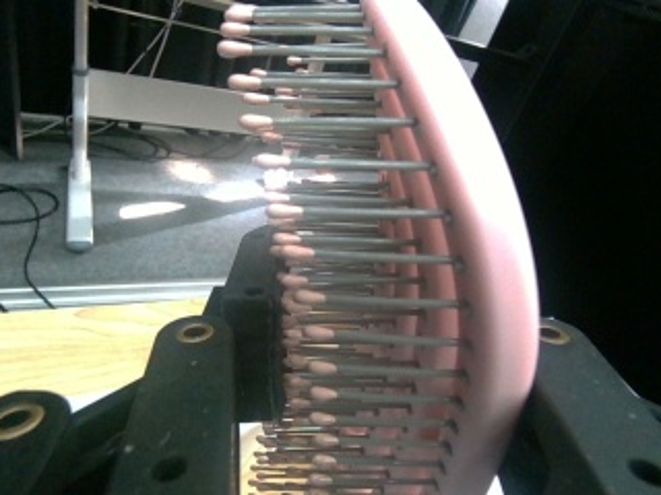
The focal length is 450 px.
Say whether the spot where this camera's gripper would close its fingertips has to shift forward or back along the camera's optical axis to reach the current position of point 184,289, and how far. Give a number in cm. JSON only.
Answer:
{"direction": "forward", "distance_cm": 114.2}

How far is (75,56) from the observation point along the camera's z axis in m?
1.234

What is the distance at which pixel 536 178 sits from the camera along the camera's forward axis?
1.301 metres

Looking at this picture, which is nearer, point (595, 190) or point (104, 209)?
point (595, 190)

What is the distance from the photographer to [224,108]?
1535 mm

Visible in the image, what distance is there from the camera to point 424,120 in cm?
6.4

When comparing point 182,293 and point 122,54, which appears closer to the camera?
point 182,293

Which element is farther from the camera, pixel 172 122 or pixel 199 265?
pixel 172 122

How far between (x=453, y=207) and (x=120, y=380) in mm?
311

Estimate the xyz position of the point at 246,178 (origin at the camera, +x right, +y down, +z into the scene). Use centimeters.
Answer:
(-35.6, -29.2, 187.9)

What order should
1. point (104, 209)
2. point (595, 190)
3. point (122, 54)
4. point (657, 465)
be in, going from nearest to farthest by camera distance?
point (657, 465)
point (595, 190)
point (104, 209)
point (122, 54)

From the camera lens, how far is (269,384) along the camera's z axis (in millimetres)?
84

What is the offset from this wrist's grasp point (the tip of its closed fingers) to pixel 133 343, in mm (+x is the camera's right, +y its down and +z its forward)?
(-155, 66, 222)

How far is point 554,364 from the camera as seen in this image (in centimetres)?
7.0

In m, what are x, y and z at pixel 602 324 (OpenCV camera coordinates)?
(0.680, 0.195, 1.163)

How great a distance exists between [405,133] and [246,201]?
5.596ft

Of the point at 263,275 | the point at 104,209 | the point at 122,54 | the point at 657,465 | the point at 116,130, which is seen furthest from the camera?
the point at 116,130

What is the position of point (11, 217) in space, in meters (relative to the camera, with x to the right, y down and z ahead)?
(-0.939, -0.088, 1.257)

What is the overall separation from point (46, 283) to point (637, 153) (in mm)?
1486

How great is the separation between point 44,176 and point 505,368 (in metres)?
1.738

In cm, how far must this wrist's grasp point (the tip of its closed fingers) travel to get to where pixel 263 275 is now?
2.9

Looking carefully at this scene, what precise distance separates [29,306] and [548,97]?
1457 mm

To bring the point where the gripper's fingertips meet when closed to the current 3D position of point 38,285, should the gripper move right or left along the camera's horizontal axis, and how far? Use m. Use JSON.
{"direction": "left", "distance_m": 0.752}

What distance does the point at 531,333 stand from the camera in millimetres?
64

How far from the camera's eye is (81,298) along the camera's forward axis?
111.5 cm

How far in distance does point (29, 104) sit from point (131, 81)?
22.57 inches

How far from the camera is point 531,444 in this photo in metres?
0.066
